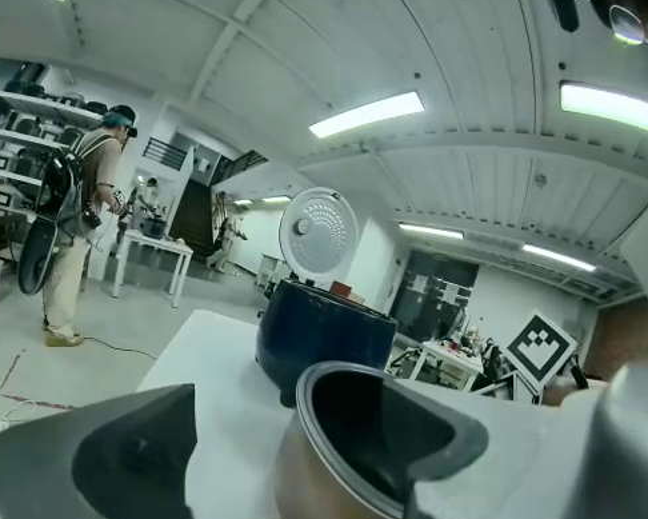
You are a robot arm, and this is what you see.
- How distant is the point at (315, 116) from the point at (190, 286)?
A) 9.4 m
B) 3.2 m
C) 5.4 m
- B
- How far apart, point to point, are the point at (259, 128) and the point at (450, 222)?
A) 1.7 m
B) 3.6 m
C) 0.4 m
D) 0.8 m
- B
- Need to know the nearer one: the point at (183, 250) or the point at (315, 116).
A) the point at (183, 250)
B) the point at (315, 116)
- A
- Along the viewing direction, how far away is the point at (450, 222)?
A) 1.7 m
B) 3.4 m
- B
